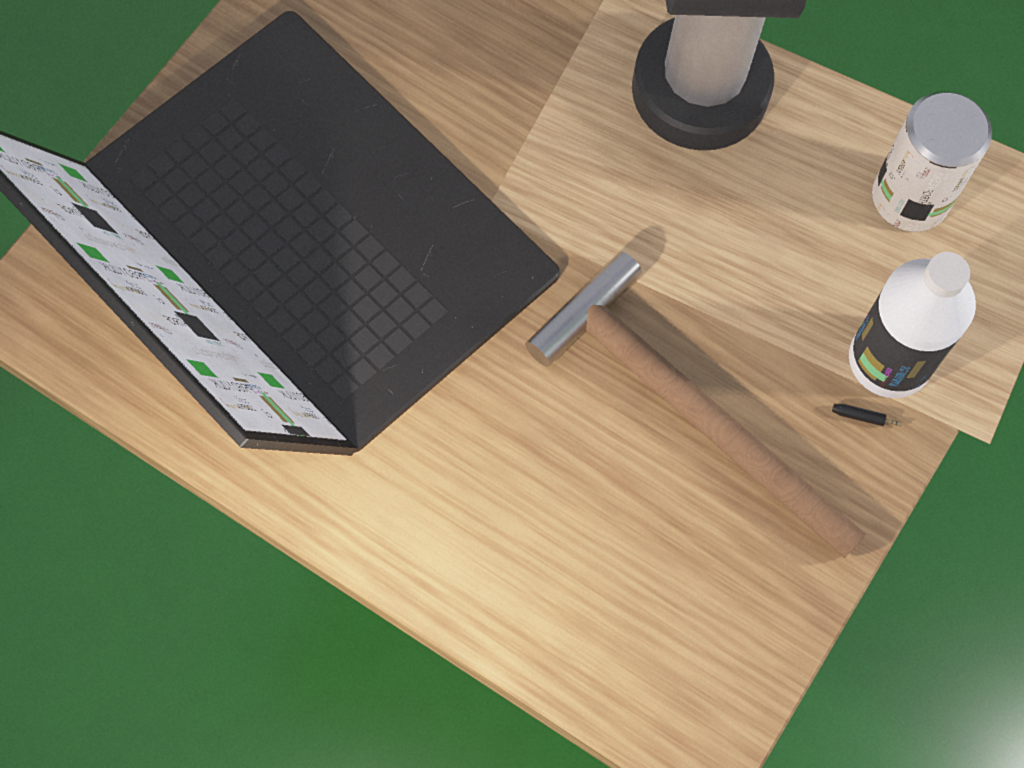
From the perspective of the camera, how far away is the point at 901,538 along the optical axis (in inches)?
86.99

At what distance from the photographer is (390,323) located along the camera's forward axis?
4.394 ft

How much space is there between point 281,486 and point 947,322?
51.5cm

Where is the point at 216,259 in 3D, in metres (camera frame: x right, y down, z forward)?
(-0.237, -0.100, 1.354)

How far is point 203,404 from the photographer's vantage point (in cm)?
111.4

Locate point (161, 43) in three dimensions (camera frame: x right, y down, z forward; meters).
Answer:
(-0.506, -0.491, 2.433)

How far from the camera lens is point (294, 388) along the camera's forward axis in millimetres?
1302

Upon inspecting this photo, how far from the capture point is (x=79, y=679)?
2.107 metres

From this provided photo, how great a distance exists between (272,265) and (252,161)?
3.80 inches

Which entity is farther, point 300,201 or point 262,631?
point 262,631

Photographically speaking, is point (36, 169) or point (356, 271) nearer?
point (36, 169)

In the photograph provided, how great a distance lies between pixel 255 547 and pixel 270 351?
35.03 inches

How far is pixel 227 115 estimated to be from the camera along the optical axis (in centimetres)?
140.0

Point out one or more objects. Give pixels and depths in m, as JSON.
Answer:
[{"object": "hammer", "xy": [685, 397], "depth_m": 1.313}, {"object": "can", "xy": [931, 160], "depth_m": 1.289}]

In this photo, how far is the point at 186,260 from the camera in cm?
135.3

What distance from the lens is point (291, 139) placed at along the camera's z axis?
139.5 centimetres

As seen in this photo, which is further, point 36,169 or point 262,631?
point 262,631

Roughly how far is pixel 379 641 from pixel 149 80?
2.889 feet
